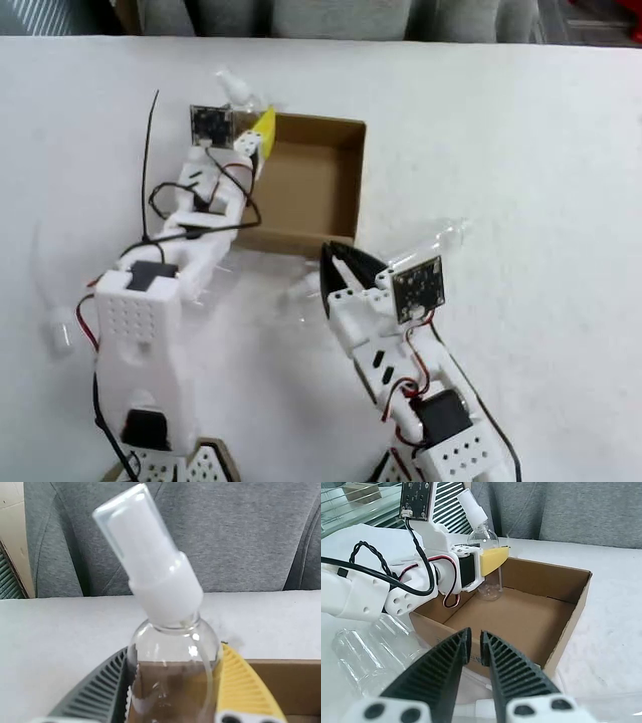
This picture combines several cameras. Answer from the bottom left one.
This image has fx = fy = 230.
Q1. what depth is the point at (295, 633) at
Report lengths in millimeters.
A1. The depth is 243 mm.

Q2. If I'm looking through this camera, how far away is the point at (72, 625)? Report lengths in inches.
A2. Around 9.9 in.

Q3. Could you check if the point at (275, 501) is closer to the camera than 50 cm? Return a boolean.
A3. true

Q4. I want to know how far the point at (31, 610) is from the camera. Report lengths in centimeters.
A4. It's 27.1 cm away.

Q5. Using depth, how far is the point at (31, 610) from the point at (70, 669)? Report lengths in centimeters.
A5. That's roughly 11.3 cm.

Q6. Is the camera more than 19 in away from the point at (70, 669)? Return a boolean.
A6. false

